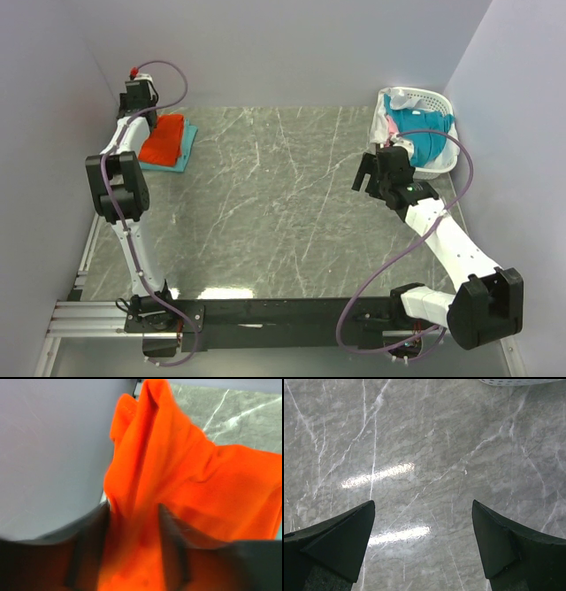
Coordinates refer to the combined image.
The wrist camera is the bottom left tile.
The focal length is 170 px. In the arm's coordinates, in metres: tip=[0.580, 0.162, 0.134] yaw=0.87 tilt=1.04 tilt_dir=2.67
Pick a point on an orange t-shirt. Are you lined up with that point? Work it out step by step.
Orange t-shirt: pixel (198, 480)
Going straight down, the gripper lands at: (133, 506)
Offset right in the image ≈ 0.052 m
Offset up in the image ≈ 0.025 m
Image right, in the arm's axes = (cos(yaw), sin(yaw)) = (cos(0.87), sin(0.87)) = (0.645, 0.764)
Image up, in the arm's axes = (-sin(yaw), cos(yaw)) = (-0.764, 0.645)
Move = offset right × image right + offset up × image up = 0.052 × (0.645, 0.764) + 0.025 × (-0.764, 0.645) = (0.014, 0.056) m
Goal = tip + move = (0.580, 0.162) + (0.014, 0.056) = (0.594, 0.218) m
Distance to move = √(0.014² + 0.056²) = 0.058 m
Lined up (within 0.02 m)? 0.058 ≥ 0.02, so no
